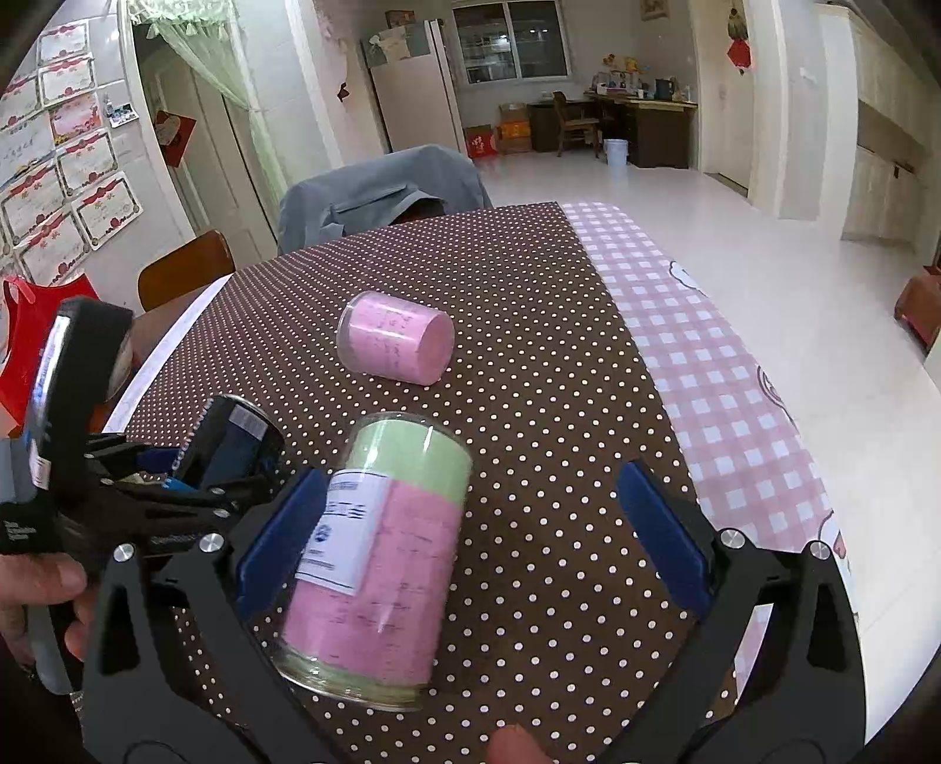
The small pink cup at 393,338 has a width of 0.057 m.
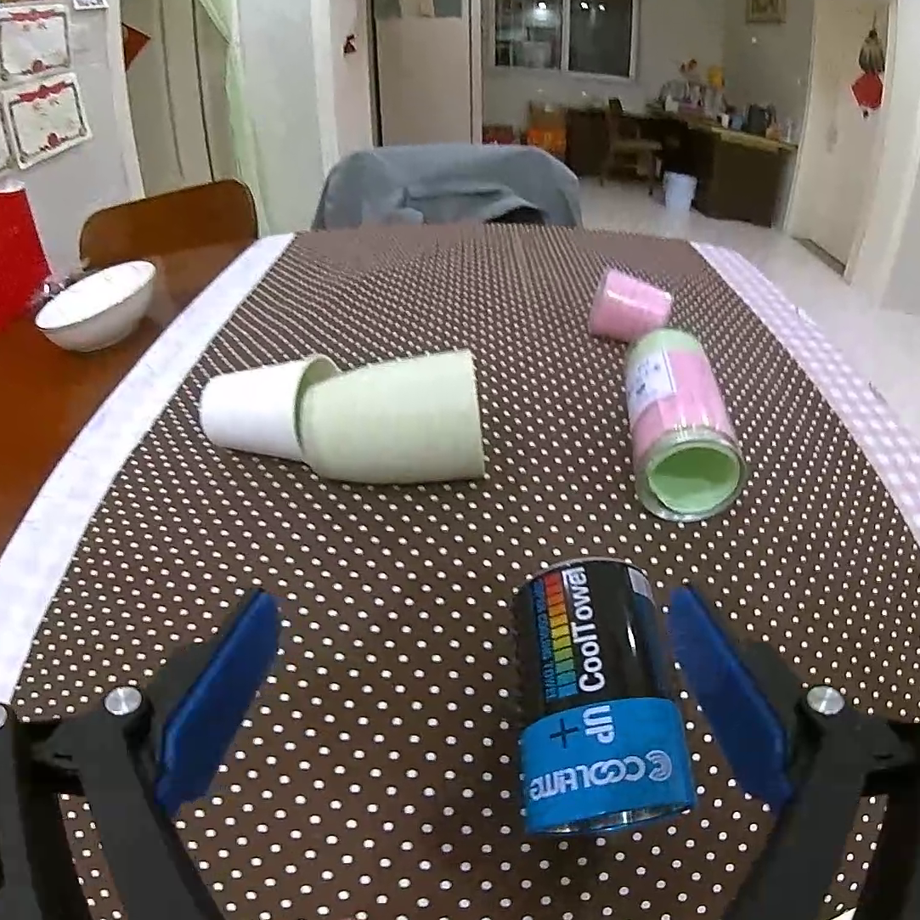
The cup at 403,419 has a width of 0.071 m.
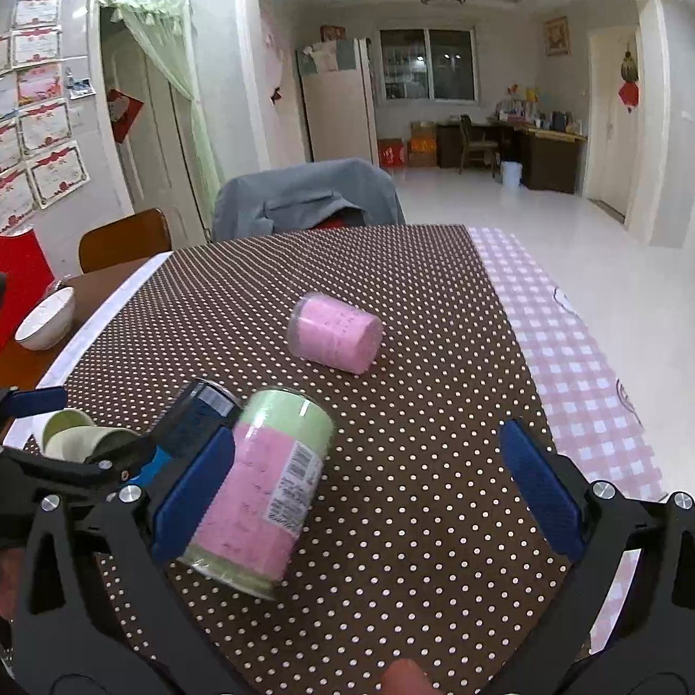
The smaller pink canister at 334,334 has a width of 0.057 m.
